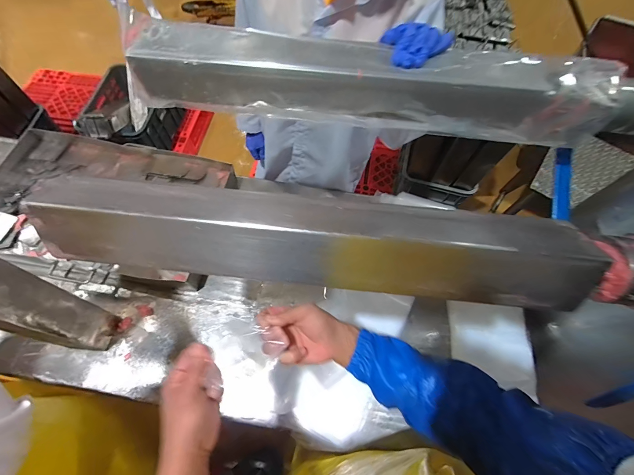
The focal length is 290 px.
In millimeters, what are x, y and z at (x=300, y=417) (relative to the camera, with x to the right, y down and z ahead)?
(-38, 424, 690)

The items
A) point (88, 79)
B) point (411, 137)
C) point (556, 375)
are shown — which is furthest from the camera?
point (88, 79)

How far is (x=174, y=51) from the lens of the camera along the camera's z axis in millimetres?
424

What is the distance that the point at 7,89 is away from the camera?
1.28 meters

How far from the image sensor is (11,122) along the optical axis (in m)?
1.28

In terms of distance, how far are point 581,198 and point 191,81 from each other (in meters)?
1.46

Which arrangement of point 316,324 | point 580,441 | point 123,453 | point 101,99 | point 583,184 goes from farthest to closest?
point 101,99, point 583,184, point 123,453, point 316,324, point 580,441

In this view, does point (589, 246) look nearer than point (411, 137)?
Yes

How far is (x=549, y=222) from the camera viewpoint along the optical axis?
32.9cm

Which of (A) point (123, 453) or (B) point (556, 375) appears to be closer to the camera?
(A) point (123, 453)

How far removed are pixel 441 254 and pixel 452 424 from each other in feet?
0.80

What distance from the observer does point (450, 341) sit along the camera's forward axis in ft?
2.50

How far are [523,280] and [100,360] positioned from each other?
0.91 meters

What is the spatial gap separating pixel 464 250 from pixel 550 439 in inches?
8.18

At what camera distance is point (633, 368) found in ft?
1.86

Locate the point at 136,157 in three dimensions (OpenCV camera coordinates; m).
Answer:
(-0.588, -0.262, 0.956)

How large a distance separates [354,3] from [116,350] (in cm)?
95.5

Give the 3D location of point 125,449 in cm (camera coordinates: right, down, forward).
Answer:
(-43.3, 48.0, 66.1)

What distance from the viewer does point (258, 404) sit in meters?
0.94

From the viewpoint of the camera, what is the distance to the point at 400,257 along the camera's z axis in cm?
31.1

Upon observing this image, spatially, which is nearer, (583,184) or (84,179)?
(84,179)

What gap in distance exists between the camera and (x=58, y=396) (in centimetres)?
67.1

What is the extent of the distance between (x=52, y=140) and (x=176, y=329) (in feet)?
2.56
